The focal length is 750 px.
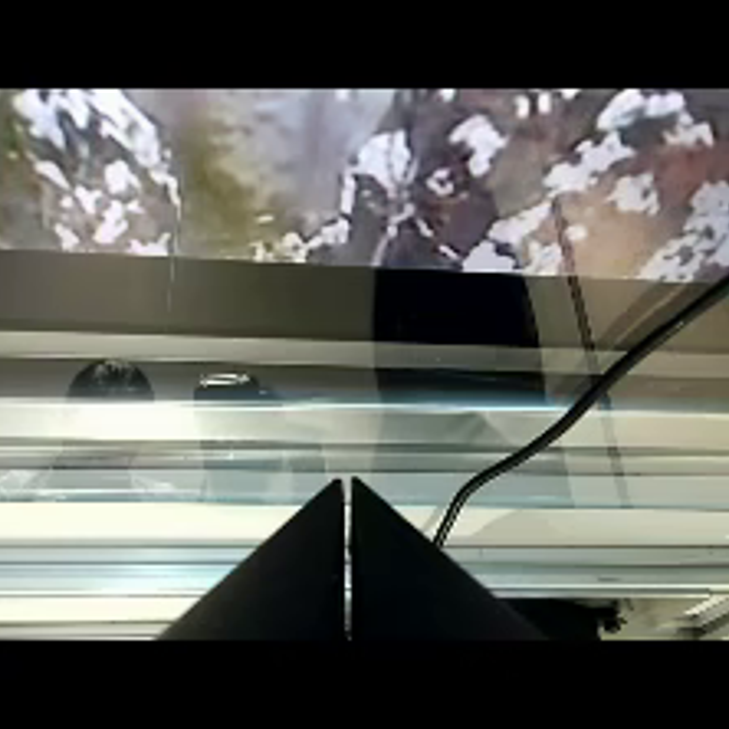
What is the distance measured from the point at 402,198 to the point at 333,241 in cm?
3.1

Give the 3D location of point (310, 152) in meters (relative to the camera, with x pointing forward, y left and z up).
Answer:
(0.255, 0.018, 0.071)

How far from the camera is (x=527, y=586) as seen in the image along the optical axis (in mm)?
652

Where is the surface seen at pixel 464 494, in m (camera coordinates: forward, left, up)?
(0.585, -0.077, -0.101)

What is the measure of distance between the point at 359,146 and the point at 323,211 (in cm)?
2.8

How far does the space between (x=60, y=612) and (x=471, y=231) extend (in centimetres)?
50.0

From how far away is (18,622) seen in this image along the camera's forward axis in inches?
23.66

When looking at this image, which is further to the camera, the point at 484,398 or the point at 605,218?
the point at 484,398

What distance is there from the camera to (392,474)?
59.8 centimetres

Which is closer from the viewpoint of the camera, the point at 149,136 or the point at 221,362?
the point at 149,136

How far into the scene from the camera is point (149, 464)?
1.866 ft

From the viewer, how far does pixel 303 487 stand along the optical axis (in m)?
0.581

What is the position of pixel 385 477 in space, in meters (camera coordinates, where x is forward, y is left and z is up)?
(0.598, -0.017, -0.090)

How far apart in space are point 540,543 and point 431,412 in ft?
0.516

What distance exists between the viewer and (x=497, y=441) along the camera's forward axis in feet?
1.987

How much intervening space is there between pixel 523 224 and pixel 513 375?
33.5 centimetres

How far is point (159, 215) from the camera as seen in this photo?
0.267 m

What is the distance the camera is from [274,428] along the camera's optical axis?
578 millimetres

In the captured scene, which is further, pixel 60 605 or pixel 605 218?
pixel 60 605

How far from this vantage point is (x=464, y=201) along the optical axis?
0.275 metres

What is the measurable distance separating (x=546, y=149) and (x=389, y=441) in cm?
36.6
